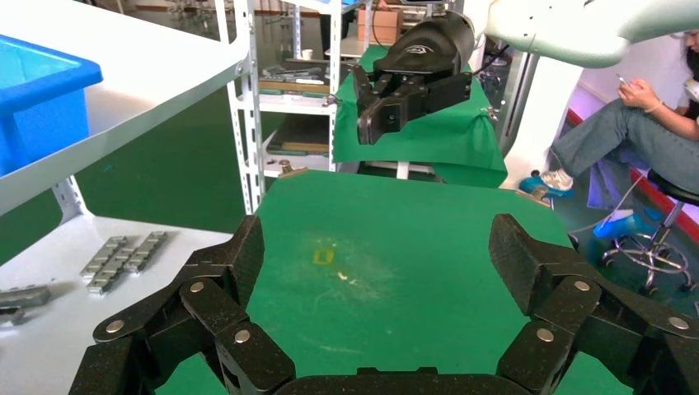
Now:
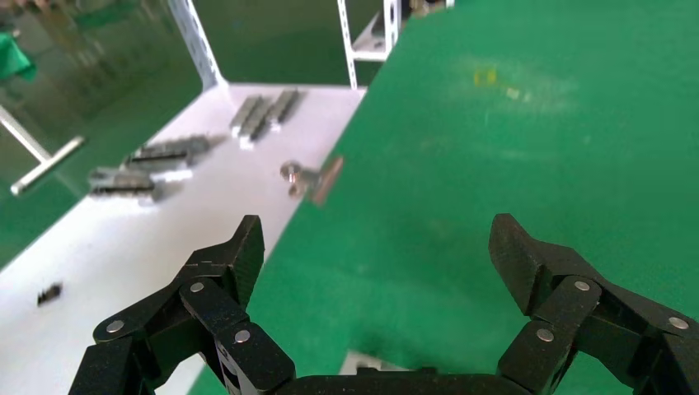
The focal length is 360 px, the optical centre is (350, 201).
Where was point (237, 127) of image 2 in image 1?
[90, 273]
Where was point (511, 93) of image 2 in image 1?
[341, 277]
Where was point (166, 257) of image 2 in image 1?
out of view
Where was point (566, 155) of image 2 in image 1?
[371, 349]
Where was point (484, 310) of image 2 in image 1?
out of view
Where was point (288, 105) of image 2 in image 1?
[152, 251]
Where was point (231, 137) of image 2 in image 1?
[80, 285]
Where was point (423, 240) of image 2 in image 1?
out of view
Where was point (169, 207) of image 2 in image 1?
out of view
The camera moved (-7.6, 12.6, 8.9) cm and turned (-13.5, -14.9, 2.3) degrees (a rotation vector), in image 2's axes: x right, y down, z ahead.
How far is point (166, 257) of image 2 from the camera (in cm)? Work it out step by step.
In image 1: out of view, so can't triangulate
Depth by eye ≈ 51.9 cm
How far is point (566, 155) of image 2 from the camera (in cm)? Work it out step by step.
In image 1: (371, 349)
Lens distortion: small
Corrected for the turn = (371, 349) rotated by (13.5, 14.9, -2.3) degrees = (469, 259)
Disparity in y = 259 − 155 = 104 px
Pixels from centre = 259 − 201 = 58 px
Depth = (focal length × move down − pixels from centre × move ahead) ÷ disparity = (360 × 12.6 − 58 × 8.9) ÷ 104 = (4536 − 516.2) ÷ 104 = 4019.8 ÷ 104 = 38.7 cm
